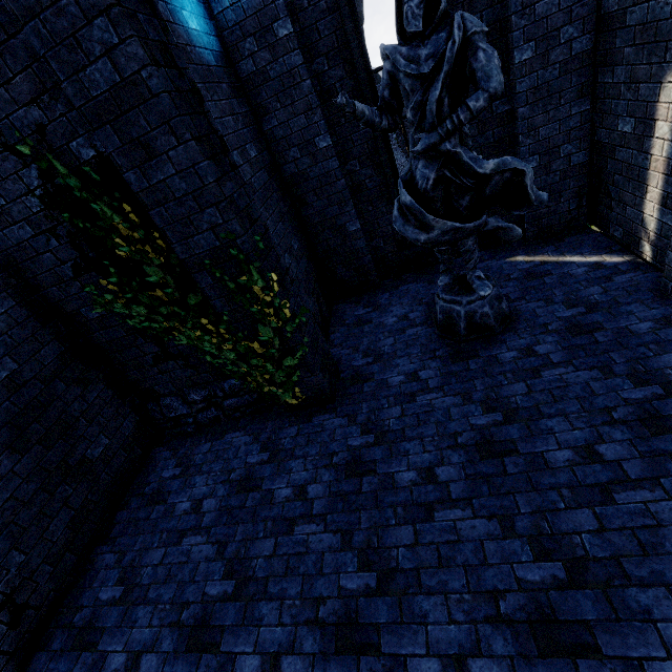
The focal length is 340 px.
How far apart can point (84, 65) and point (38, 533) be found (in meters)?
4.89

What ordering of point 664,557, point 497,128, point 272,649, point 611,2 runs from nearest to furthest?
point 664,557 < point 272,649 < point 611,2 < point 497,128

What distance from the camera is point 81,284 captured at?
4344mm

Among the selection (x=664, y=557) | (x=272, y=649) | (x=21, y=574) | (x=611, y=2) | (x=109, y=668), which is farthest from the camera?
(x=611, y=2)

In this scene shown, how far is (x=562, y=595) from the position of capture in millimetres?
2480

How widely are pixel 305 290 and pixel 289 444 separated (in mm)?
2565

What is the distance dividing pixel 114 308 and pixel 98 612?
3.50 m

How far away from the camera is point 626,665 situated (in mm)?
2129

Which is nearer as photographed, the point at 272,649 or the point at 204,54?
the point at 272,649

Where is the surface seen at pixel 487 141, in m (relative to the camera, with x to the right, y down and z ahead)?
(2.53, -3.25, 5.61)

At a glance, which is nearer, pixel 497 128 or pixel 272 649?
pixel 272 649

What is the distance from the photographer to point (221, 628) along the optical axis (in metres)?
3.15

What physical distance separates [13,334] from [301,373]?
11.9ft

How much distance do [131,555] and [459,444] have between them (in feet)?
13.8

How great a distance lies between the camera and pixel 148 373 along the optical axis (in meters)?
5.25

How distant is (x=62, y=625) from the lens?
3771mm

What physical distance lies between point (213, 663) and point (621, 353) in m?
5.18

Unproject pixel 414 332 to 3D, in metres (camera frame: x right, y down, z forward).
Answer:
(1.29, -0.06, 5.53)

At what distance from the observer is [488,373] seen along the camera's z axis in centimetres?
432

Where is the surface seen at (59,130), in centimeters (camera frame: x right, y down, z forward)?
(-271, -201, 329)

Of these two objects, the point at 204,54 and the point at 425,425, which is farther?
the point at 204,54

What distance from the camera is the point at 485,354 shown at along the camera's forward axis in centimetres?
458

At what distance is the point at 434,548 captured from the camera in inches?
119
